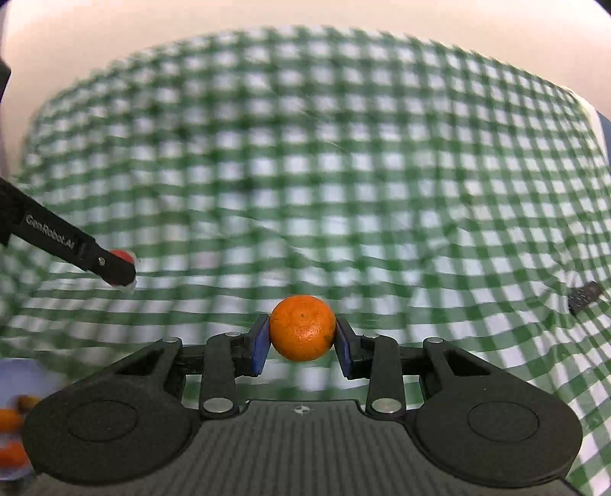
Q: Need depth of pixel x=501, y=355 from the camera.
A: 28.4 cm
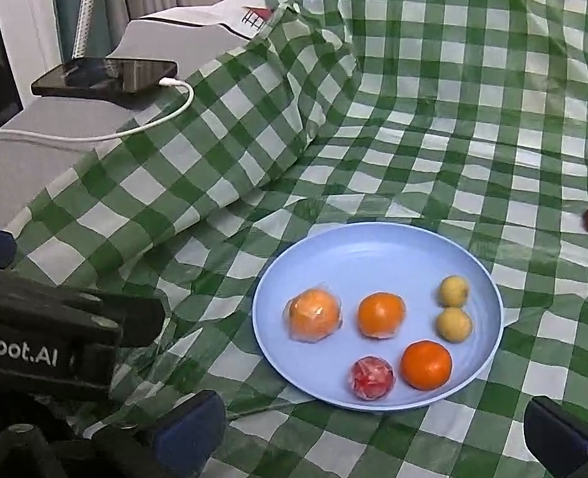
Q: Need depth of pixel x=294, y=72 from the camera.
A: 59.4 cm
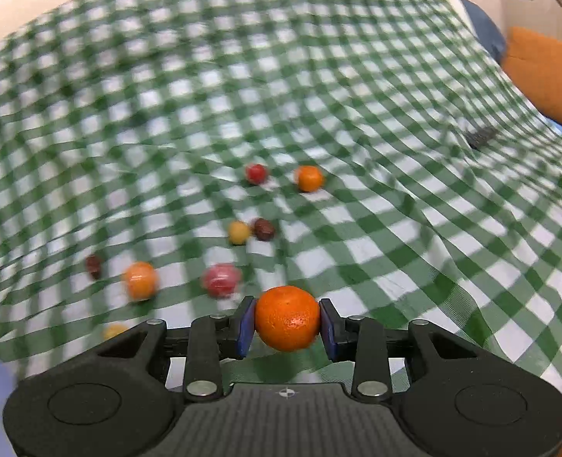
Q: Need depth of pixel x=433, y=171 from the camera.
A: 39.4 cm
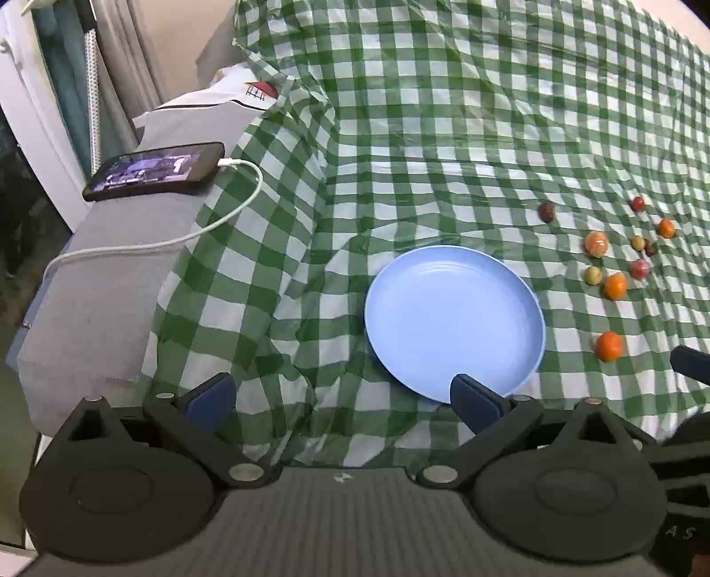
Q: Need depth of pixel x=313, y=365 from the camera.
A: 33.1 cm
